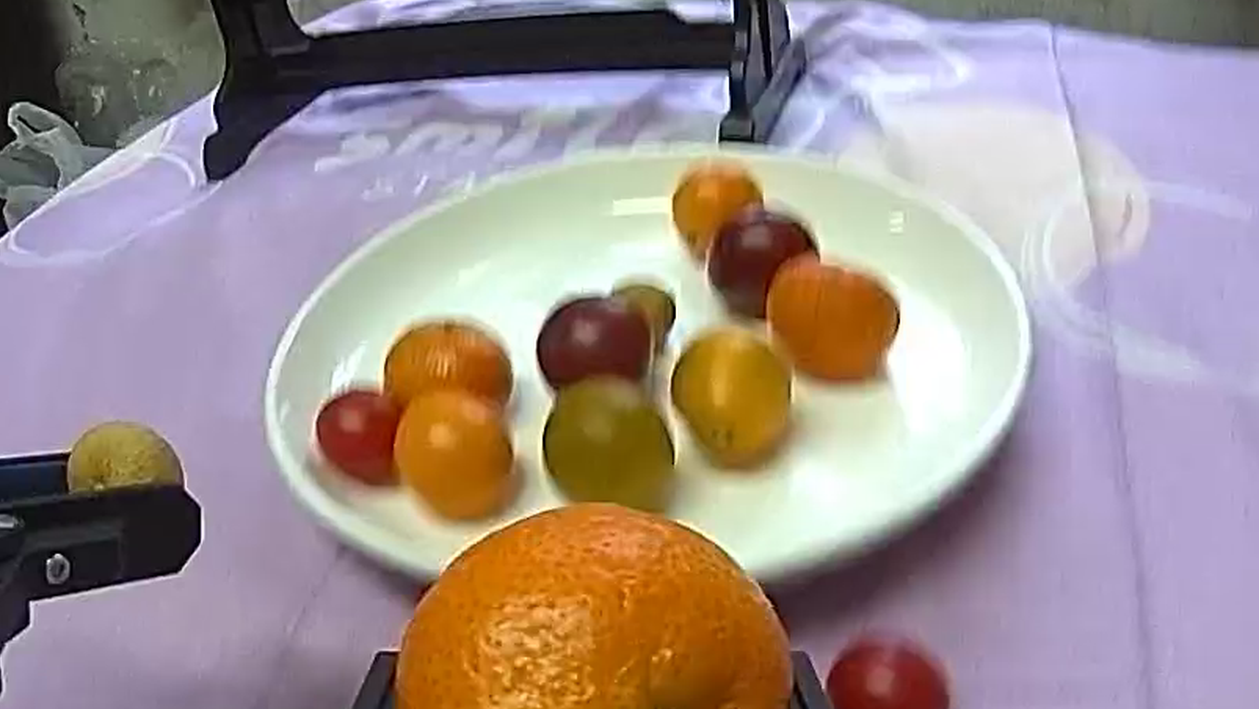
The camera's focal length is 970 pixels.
Query: For this image, determine the depth of the orange tomato at (838, 317).
(a) 17.5 inches
(b) 11.9 inches
Result: b
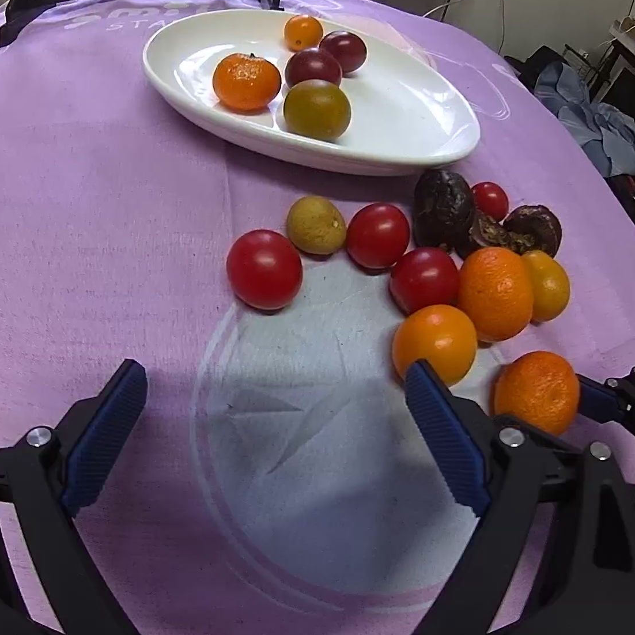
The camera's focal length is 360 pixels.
Query: For this image, determine the depth of the red tomato at (262, 263).
(a) 5.2 inches
(b) 7.9 inches
(c) 11.9 inches
(d) 18.1 inches
Result: a
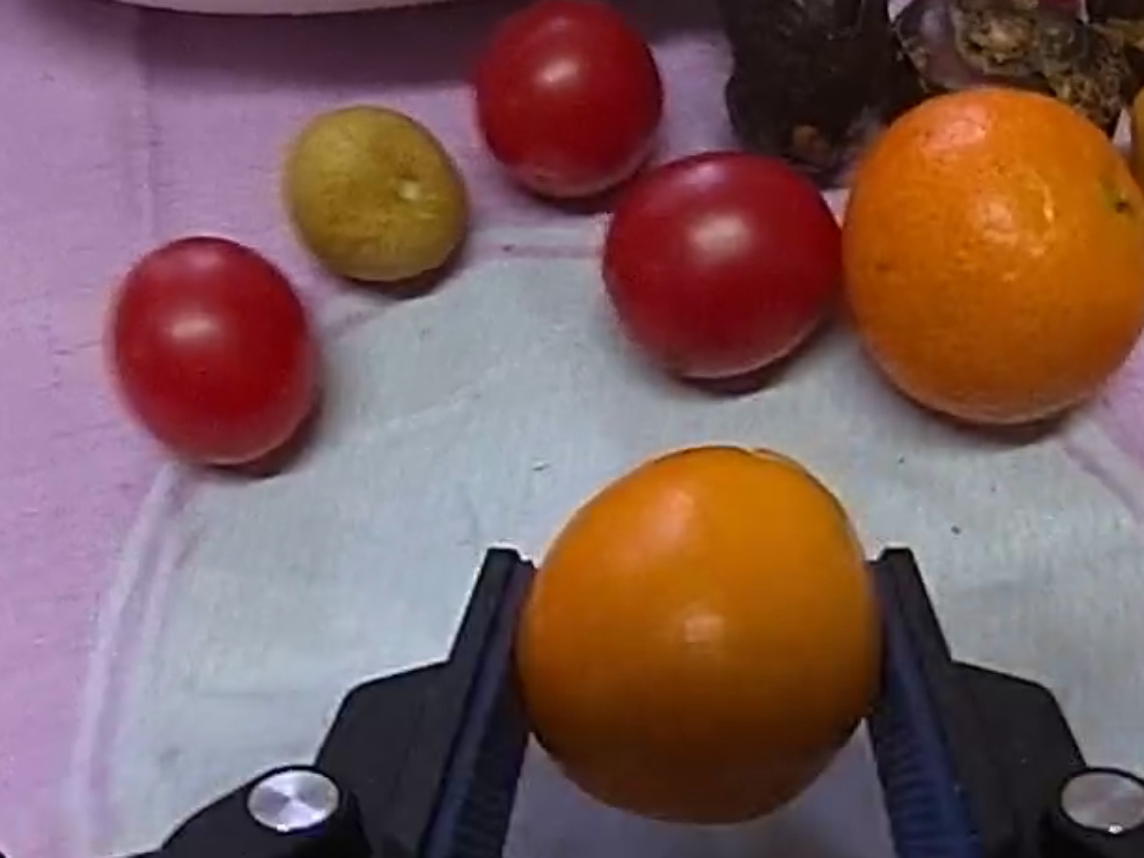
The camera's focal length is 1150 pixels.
Query: For this image, determine the depth of the red tomato at (727, 248).
(a) 3.3 inches
(b) 5.9 inches
(c) 10.7 inches
Result: b
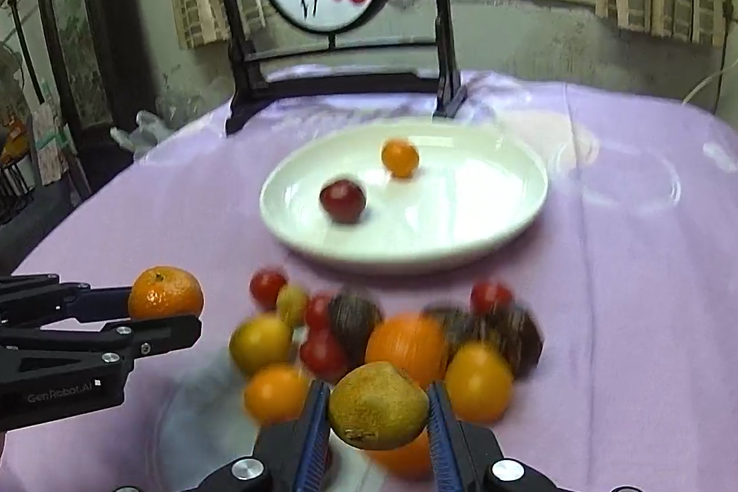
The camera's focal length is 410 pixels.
Query: For this image, determine the depth of the white oval plate.
(a) 44.9 inches
(b) 8.3 inches
(c) 14.6 inches
(d) 25.6 inches
Result: c
